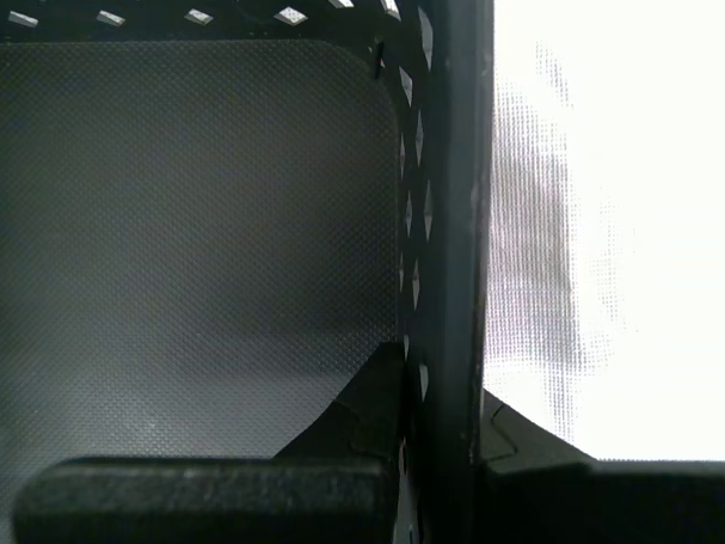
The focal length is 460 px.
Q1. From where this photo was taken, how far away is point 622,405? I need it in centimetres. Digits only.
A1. 11.3

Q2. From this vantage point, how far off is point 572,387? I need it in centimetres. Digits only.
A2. 11.3

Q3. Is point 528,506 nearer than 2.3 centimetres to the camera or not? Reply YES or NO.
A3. NO

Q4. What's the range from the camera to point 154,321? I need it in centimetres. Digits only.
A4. 11.3

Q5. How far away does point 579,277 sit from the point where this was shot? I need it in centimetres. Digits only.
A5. 11.0

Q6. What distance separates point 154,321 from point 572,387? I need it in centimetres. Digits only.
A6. 10.4

